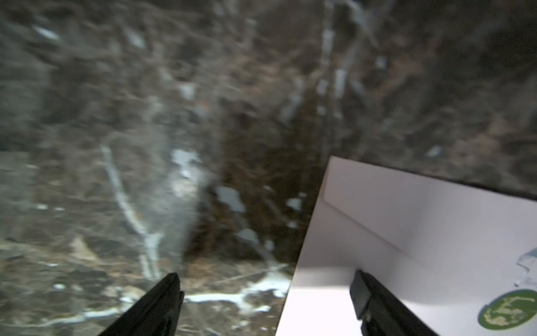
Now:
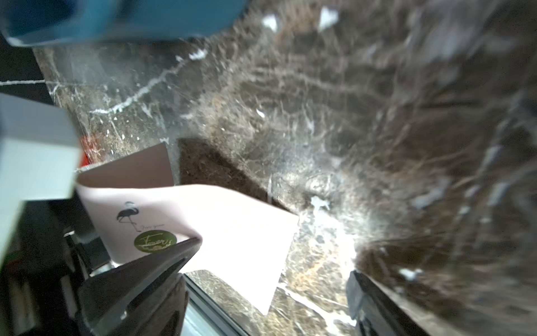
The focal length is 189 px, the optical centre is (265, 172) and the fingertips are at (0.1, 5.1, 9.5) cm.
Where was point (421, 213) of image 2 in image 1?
[291, 129]
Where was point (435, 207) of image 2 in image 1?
[299, 117]
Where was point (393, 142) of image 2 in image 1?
[243, 45]
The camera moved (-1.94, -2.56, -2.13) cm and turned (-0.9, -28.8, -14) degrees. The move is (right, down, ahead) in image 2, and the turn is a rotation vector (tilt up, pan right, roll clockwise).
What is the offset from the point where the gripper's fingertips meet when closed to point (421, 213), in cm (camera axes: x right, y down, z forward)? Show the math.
Same point in image 1: (291, 129)
Lens distortion: small
Corrected for the turn = (291, 129) rotated by (0.9, 28.8, 14) degrees = (419, 138)
Parallax in y = 138 − 213 = -75 px
Pixels from centre = 138 − 172 = -34 px
Depth = (focal length × move down − pixels from centre × move ahead) ÷ parallax = (189 × (-2.56) − (-34) × (-2.13)) ÷ (-75) = (-483.84 − 72.42) ÷ (-75) = -556.26 ÷ (-75) = 7.4 cm
Right of the camera = (x − centre x) × depth ÷ focal length = (421 − 265) × 7.4 ÷ 189 = 6.1 cm
Down from the camera = (y − centre y) × depth ÷ focal length = (213 − 172) × 7.4 ÷ 189 = 1.6 cm
Offset = (right, down, depth) − fingertips = (6.1, 1.6, 7.4) − (0.1, 5.1, 9.5) = (6.0, -3.5, -2.1) cm
Would the fingertips close on that exact spot? no
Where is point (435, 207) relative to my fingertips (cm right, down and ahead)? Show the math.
Same point in image 1: (299, 117)
Lens distortion: small
Corrected for the turn = (299, 117) rotated by (0.9, 28.8, 14) degrees = (436, 124)
Parallax in y = 124 − 207 = -83 px
Pixels from centre = 124 − 172 = -48 px
Depth = (focal length × move down − pixels from centre × move ahead) ÷ parallax = (189 × (-2.56) − (-48) × (-2.13)) ÷ (-83) = (-483.84 − 102.24) ÷ (-83) = -586.08 ÷ (-83) = 7.1 cm
Right of the camera = (x − centre x) × depth ÷ focal length = (435 − 265) × 7.1 ÷ 189 = 6.4 cm
Down from the camera = (y − centre y) × depth ÷ focal length = (207 − 172) × 7.1 ÷ 189 = 1.3 cm
Offset = (right, down, depth) − fingertips = (6.4, 1.3, 7.1) − (0.1, 5.1, 9.5) = (6.3, -3.8, -2.4) cm
Would the fingertips close on that exact spot? no
